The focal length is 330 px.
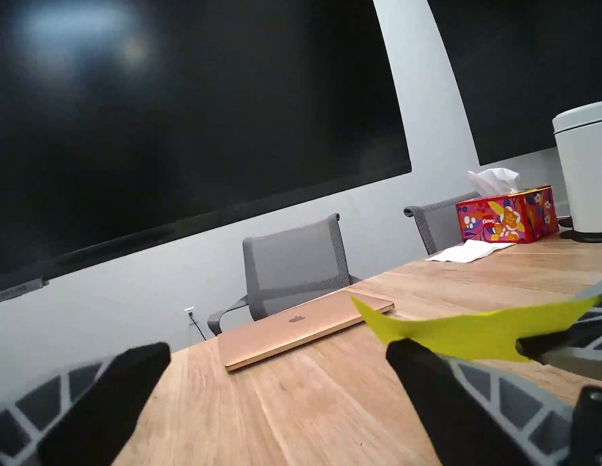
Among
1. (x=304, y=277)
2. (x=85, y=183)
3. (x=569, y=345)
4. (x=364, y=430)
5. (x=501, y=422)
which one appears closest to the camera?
(x=501, y=422)

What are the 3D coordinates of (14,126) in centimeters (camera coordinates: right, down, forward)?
(-20.2, -8.0, 20.2)

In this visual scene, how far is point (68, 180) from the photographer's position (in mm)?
222

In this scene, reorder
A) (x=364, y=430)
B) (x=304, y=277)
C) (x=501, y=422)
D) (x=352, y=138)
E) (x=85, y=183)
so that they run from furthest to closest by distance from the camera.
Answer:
(x=304, y=277), (x=352, y=138), (x=364, y=430), (x=85, y=183), (x=501, y=422)

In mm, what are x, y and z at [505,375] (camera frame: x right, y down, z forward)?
(51, 34, 76)

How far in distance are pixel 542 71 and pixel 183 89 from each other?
3.838 feet

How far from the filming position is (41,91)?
0.692ft

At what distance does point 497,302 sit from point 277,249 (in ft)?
3.315

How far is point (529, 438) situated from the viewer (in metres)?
0.057

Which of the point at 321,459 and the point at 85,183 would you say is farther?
the point at 321,459

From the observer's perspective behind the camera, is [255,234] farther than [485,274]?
Yes

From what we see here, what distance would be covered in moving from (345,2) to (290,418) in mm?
448

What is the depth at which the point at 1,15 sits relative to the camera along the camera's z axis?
0.623 feet

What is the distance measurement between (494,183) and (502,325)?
2.955 feet

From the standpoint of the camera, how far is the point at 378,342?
0.461 m

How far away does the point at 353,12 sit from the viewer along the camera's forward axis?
35.2 cm

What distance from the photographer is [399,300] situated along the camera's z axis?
62.0cm

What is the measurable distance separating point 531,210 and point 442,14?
3.144ft

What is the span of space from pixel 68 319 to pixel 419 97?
3279mm

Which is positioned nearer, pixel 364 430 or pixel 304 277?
pixel 364 430

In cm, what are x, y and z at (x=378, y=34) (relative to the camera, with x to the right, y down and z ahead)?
(8.8, -22.4, 36.9)

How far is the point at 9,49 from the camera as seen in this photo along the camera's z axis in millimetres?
196

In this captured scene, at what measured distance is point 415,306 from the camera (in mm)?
567
